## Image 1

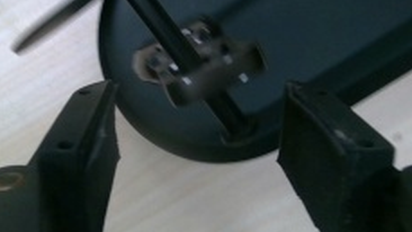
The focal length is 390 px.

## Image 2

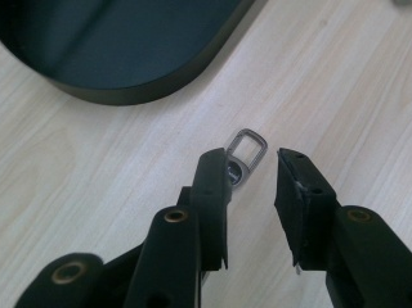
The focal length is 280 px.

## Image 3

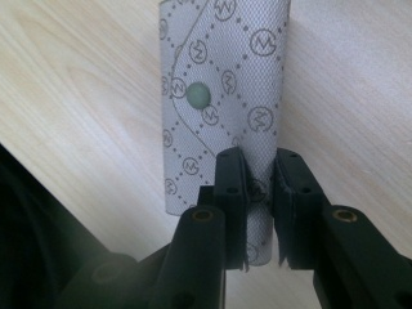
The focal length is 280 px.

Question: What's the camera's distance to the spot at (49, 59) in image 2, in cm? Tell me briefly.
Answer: Close to 19.4 cm.

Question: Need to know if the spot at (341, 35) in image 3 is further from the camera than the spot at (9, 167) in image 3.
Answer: No.

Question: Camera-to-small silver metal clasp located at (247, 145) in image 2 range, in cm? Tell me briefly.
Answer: Depth: 18.4 cm.

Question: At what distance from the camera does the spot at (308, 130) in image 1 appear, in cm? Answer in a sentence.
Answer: The camera is 9.0 cm from the spot at (308, 130) in image 1.

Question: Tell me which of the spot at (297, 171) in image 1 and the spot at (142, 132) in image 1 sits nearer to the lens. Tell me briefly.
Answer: The spot at (297, 171) in image 1 sits closer.

